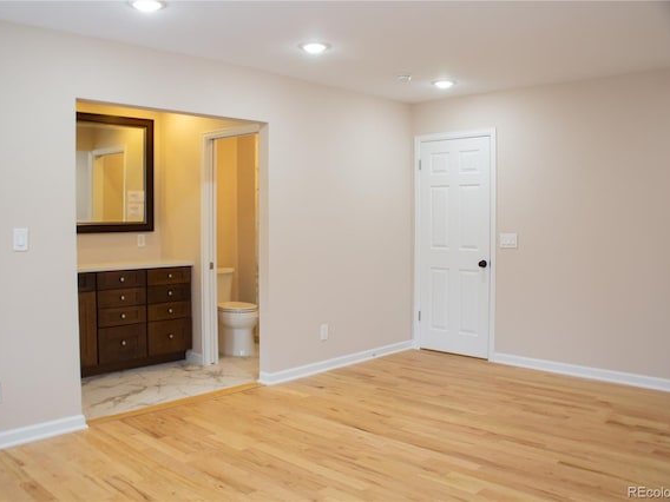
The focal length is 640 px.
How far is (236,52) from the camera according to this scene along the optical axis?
422cm

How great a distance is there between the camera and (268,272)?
487 cm

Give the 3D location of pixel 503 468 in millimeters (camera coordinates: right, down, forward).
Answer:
(849, 1100, 3269)

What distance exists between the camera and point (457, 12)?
3401 mm

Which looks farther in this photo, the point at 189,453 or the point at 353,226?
the point at 353,226

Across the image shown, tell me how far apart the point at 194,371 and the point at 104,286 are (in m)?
1.00

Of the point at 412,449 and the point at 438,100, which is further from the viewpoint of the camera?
the point at 438,100

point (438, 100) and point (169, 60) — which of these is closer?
point (169, 60)

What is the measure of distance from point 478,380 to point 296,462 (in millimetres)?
2142

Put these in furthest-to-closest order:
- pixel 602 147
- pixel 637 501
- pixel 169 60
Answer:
pixel 602 147
pixel 169 60
pixel 637 501

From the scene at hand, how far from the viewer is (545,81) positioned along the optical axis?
16.8ft

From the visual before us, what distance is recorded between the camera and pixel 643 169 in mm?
4780

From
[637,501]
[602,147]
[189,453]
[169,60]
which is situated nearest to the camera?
[637,501]

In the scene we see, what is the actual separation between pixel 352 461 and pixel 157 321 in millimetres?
2584

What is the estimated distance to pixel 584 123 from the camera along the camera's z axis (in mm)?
5049

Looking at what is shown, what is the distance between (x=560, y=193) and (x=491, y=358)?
60.4 inches

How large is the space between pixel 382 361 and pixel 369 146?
1.90 m

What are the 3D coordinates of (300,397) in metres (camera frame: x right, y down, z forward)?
(-0.25, 1.03, 4.54)

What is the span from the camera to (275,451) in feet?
11.5

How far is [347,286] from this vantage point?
5533 millimetres

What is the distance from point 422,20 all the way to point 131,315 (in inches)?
126

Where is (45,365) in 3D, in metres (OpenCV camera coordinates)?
(-1.66, 0.66, 3.67)

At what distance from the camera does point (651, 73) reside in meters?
4.71
